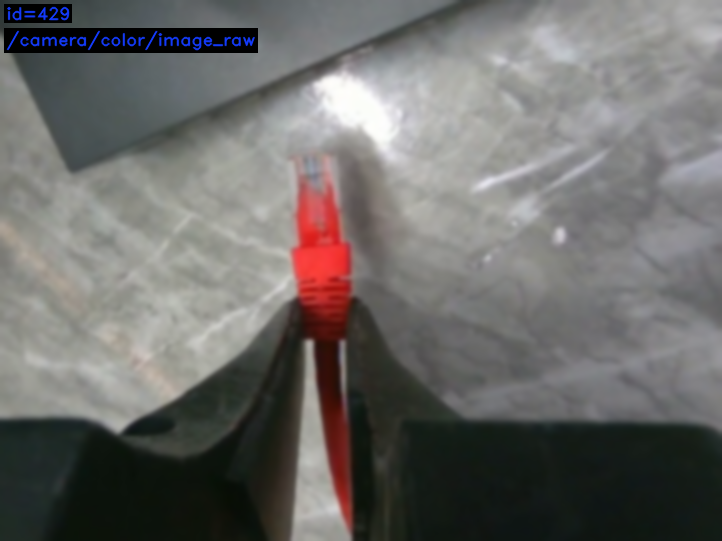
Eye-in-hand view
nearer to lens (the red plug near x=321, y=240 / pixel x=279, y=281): the red plug near x=321, y=240
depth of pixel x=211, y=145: 16.0 cm
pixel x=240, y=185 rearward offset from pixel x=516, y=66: 3.2 cm
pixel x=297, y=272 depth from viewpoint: 13.6 cm
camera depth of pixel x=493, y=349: 15.7 cm
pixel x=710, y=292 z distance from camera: 13.5 cm
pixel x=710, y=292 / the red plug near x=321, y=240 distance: 8.7 cm
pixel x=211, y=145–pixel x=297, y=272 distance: 4.9 cm
